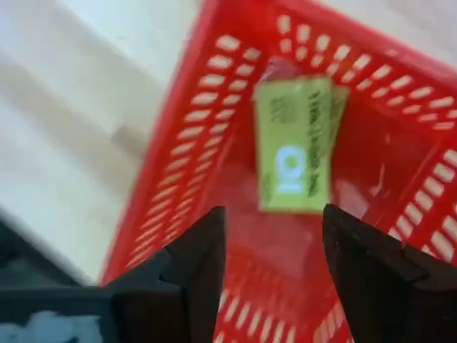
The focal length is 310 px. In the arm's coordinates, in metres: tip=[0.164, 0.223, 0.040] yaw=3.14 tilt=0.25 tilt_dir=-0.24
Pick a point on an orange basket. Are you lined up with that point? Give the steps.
Orange basket: at (445, 172)
Where the gripper would land: (292, 190)
Gap right in the image: about 0.062 m
Gap up in the image: about 0.011 m
Image right, in the arm's axes = (cos(yaw), sin(yaw)) = (cos(3.14), sin(3.14)) = (-1.000, 0.002)
Image up, in the arm's axes = (-sin(yaw), cos(yaw)) = (-0.002, -1.000)
Move = gap right * image right + gap up * image up = 0.062 * (-1.000, 0.002) + 0.011 * (-0.002, -1.000) = (-0.062, -0.011) m
Goal = tip + move = (0.164, 0.223) + (-0.062, -0.011) = (0.102, 0.212) m
Length of the move = sqrt((-0.062)^2 + (-0.011)^2) = 0.063 m
Lined up (within 0.02 m)? 0.063 >= 0.02, so no
